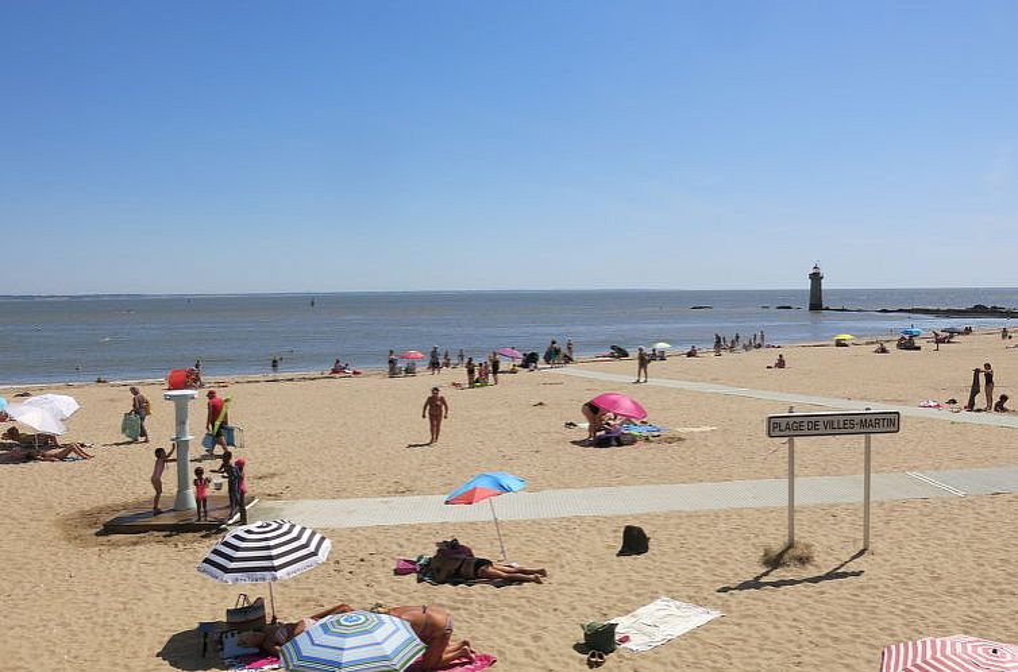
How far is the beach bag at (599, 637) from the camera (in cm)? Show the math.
Edges: (582, 638), (616, 638)
Actual size ≈ 29.4 cm
Size in the image = 616 - 582 = 34 px
Focal length ≈ 790 px
Distance from the camera = focal length * actual size / size in the image = 790 * 29.4 / 34 = 683.1 cm
